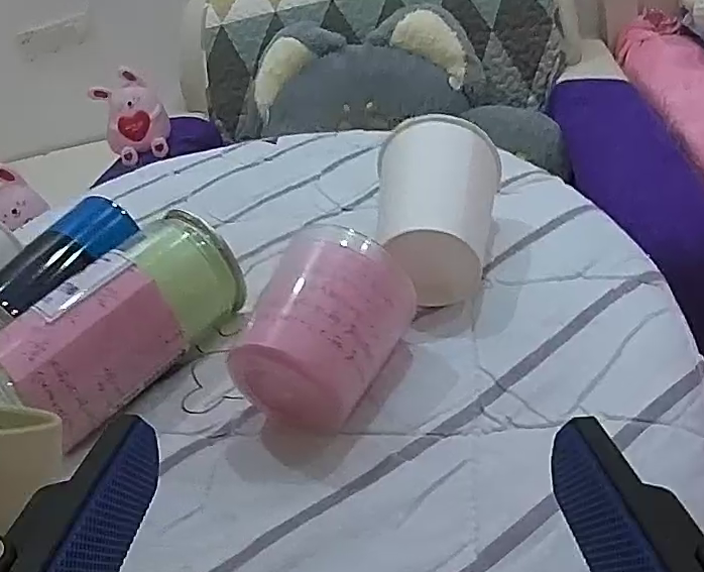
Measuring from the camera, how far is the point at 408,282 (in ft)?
0.884

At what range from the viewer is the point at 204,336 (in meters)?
0.326

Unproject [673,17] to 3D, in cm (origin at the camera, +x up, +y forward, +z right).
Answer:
(51.9, 102.2, 63.0)

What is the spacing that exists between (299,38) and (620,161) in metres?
0.572

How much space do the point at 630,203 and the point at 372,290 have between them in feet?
1.539

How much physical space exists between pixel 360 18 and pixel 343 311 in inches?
35.49

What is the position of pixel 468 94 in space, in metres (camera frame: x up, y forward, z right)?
(0.301, 0.940, 0.184)

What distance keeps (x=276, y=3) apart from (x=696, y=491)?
1084 millimetres

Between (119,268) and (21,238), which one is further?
(21,238)

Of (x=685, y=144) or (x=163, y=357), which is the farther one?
(x=685, y=144)

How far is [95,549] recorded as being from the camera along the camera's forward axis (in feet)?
0.281

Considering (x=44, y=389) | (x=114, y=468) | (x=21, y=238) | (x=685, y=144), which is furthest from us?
(x=685, y=144)

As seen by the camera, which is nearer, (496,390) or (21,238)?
(496,390)

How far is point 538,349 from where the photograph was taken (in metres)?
0.269

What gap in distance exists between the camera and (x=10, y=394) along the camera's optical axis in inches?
9.83

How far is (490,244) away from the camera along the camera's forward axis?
340mm

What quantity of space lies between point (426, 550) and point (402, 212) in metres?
0.157

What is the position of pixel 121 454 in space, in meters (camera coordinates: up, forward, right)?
(-0.029, 0.099, -0.039)

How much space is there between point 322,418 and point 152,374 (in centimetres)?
9.8

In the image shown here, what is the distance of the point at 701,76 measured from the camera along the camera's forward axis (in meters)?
0.853

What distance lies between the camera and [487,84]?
98.5cm

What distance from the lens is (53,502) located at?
84 mm

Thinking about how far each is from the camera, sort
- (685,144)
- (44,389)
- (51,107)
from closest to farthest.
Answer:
(44,389)
(685,144)
(51,107)
